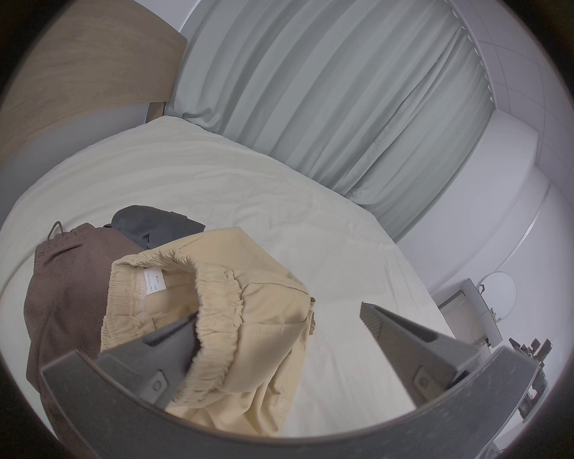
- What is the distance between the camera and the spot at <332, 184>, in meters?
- 1.279 m
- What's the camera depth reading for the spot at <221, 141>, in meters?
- 0.731 m
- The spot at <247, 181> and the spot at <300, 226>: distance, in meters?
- 0.258 m
